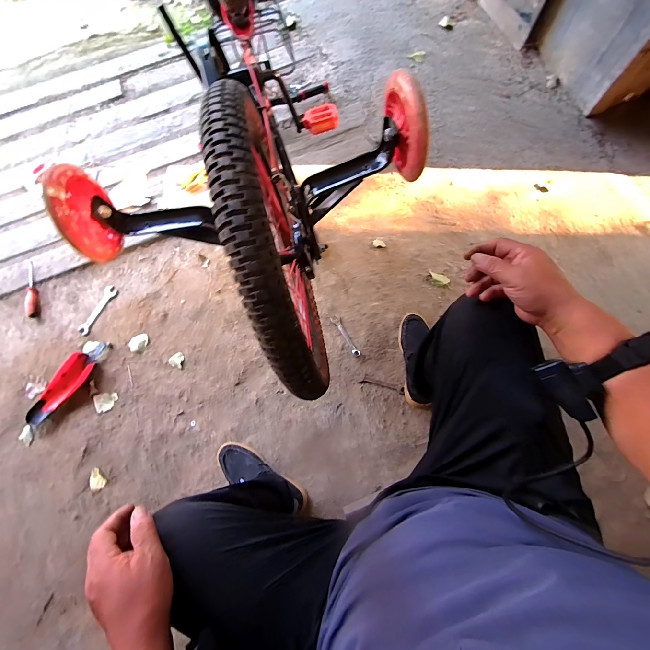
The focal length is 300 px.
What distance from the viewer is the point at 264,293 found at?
309 mm

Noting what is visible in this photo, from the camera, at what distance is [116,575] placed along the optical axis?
0.312 m

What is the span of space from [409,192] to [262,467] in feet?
3.254

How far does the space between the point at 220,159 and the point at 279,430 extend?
0.743 m

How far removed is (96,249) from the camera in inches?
14.08

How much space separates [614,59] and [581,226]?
1.746 feet

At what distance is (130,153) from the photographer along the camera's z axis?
1178 millimetres

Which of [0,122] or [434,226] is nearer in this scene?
[434,226]

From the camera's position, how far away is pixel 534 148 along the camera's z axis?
110.7 cm

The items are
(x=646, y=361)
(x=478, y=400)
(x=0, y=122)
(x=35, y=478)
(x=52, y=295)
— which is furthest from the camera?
(x=0, y=122)

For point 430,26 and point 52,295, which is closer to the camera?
point 52,295

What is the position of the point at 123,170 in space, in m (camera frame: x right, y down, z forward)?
(-0.764, -0.588, 1.146)

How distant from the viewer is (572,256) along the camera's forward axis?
37.02 inches

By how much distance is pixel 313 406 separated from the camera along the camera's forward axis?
86.9 centimetres

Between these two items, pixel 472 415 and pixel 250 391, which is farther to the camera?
pixel 250 391

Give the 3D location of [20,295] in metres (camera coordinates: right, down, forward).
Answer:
(-1.016, -0.100, 1.007)

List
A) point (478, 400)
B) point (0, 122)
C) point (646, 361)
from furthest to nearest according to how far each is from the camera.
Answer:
point (0, 122) > point (478, 400) > point (646, 361)

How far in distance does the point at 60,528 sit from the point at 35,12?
2.382m

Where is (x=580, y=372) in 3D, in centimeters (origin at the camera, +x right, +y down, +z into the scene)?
(28.0, 5.2, 33.0)

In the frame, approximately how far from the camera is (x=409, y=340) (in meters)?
0.850

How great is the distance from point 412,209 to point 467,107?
52.3cm

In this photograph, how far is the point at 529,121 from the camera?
111.7 centimetres

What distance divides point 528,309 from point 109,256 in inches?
20.42
